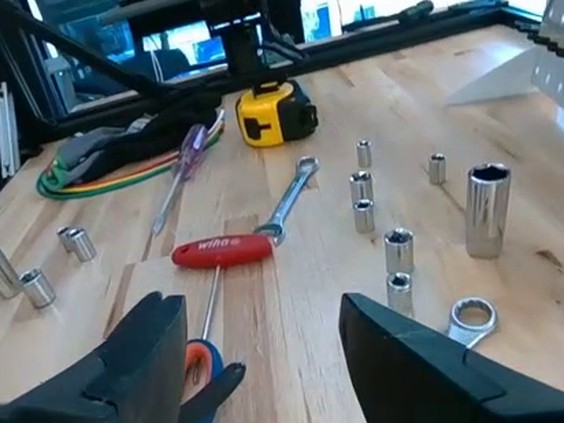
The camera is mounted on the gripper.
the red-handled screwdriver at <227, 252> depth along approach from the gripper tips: 20.9 centimeters
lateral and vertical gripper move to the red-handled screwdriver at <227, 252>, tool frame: 0.9 centimeters to the left, then 7.1 centimeters down
